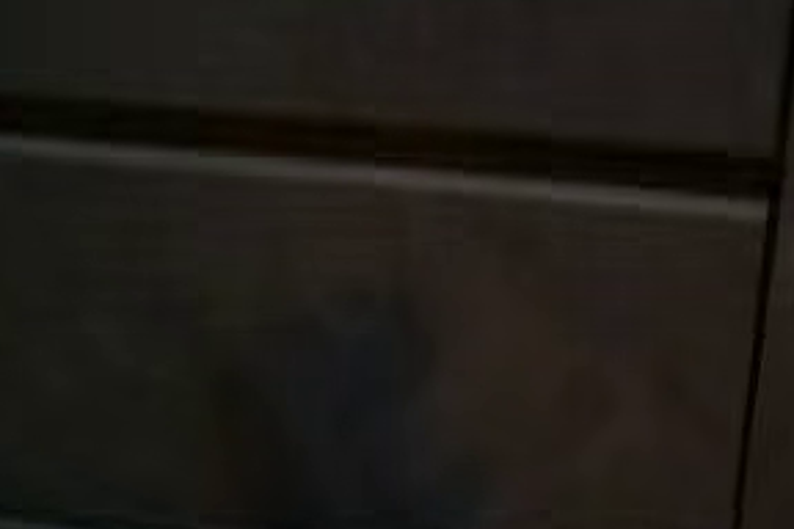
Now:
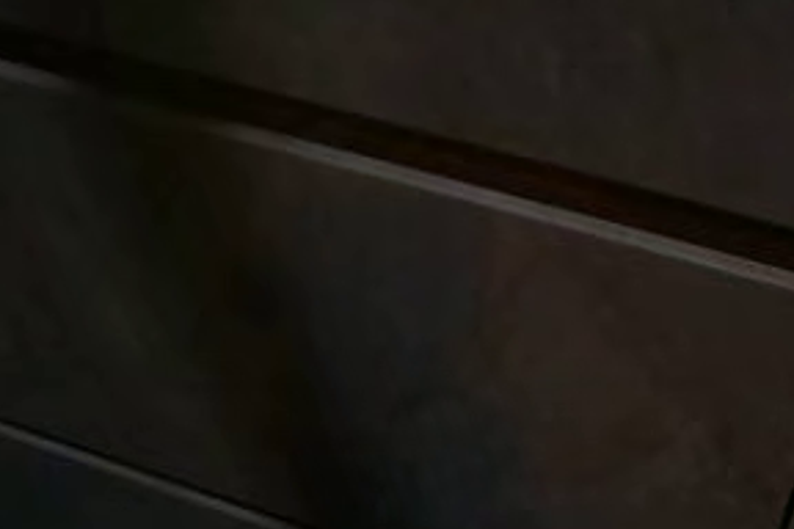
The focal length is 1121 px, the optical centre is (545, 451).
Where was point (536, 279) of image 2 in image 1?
[452, 251]
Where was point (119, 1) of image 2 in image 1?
out of view
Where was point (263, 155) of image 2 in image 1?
[165, 172]
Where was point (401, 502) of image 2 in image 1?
[368, 515]
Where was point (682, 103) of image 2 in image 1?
[555, 38]
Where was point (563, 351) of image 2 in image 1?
[493, 321]
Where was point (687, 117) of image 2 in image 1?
[563, 51]
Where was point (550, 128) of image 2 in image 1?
[434, 89]
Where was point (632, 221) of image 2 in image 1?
[533, 172]
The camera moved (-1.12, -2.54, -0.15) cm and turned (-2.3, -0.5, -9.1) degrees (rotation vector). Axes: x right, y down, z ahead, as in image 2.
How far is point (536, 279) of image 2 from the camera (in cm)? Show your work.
In image 1: (452, 251)
Lens distortion: small
With the camera's turn undone = (452, 251) rotated by (2.3, 0.5, 9.1) degrees = (498, 193)
Shift in y = 193 - 279 = -86 px
Pixels from centre = 193 - 451 = -258 px
Depth = (focal length * move down - pixels from centre * move ahead) / shift = (1121 * (-2.54) - (-258) * (-0.15)) / (-86) = (-2847.34 - 38.7) / (-86) = -2886.04 / (-86) = 33.6 cm
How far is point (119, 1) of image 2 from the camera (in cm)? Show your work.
In image 1: out of view, so can't triangulate
Estimated depth ≈ 30.8 cm
